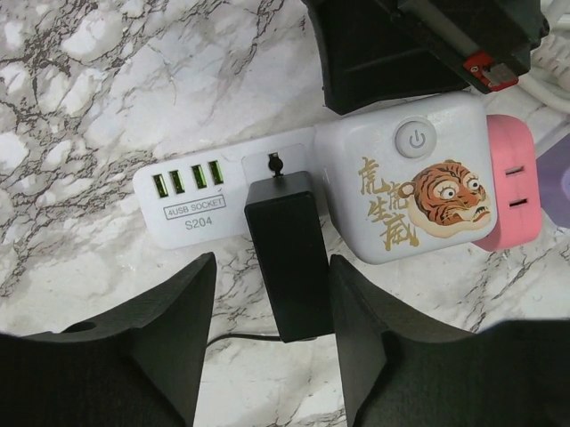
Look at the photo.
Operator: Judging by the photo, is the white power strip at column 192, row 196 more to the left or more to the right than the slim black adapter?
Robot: Left
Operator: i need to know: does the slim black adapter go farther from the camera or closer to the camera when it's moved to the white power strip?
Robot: Farther
